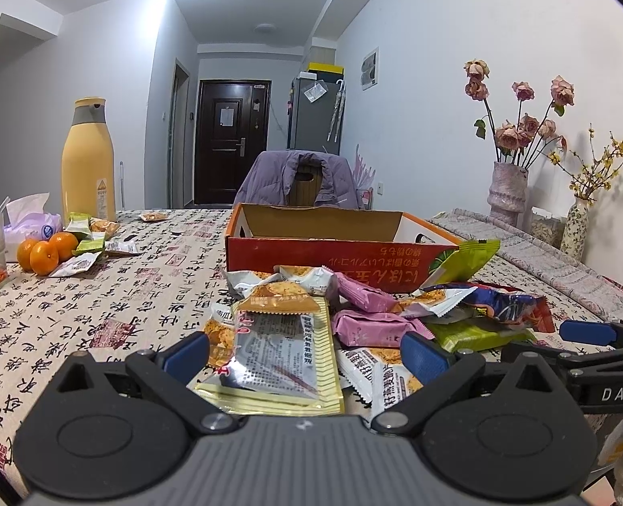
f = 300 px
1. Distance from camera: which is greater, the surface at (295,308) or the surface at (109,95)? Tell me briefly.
It would be the surface at (109,95).
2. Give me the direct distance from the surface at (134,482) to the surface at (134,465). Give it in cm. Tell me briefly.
It comes to 0.4 centimetres.
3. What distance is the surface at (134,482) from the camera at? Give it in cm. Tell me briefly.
Looks like 3.3 centimetres.
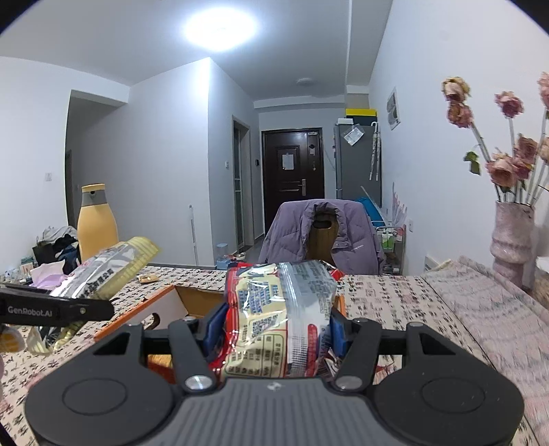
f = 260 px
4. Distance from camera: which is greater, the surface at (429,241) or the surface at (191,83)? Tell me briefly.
It would be the surface at (191,83).
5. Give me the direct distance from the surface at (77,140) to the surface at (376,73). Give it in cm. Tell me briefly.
It comes to 451.8 centimetres.
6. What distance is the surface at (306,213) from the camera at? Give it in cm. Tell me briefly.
Looks like 123.8 centimetres.
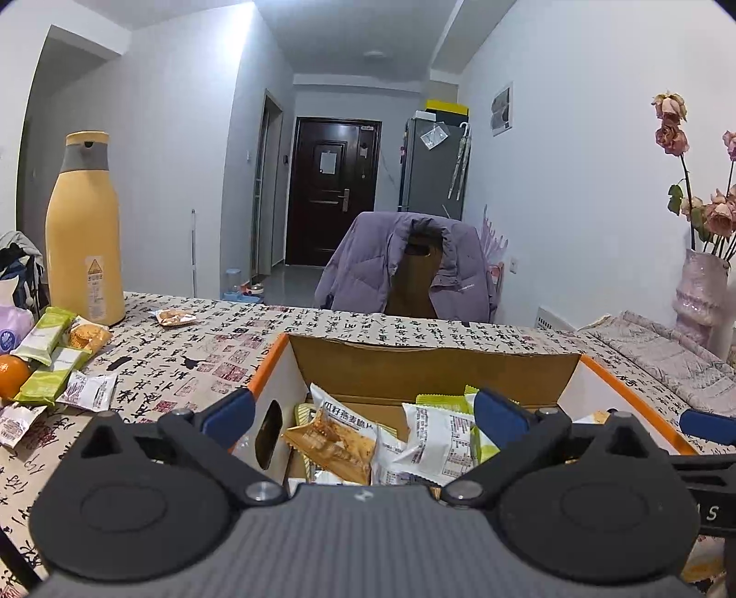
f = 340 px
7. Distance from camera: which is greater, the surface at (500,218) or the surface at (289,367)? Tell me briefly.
It would be the surface at (500,218).
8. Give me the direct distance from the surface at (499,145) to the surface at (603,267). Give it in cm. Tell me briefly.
It comes to 139.9 centimetres.
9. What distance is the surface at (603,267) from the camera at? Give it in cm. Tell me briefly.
Looks like 101.1 centimetres.
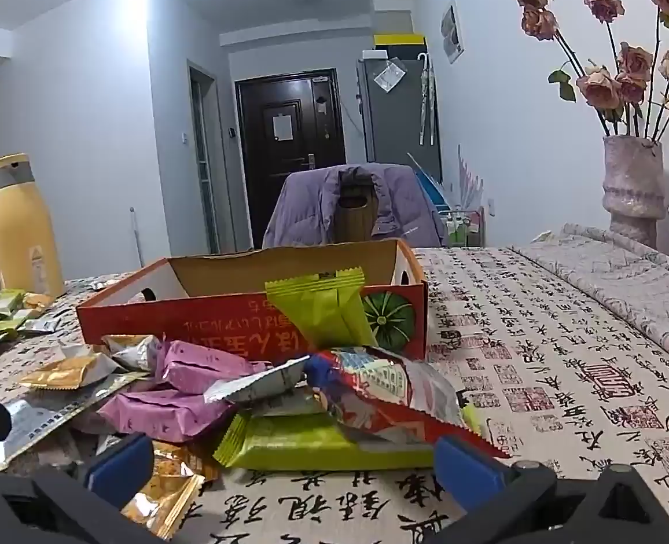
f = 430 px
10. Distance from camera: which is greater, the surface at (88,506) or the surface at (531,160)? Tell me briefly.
It would be the surface at (531,160).
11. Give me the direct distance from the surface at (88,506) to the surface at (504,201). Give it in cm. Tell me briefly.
It comes to 196.5 centimetres.
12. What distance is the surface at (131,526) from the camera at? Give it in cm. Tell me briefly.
Looks like 5.4 centimetres.
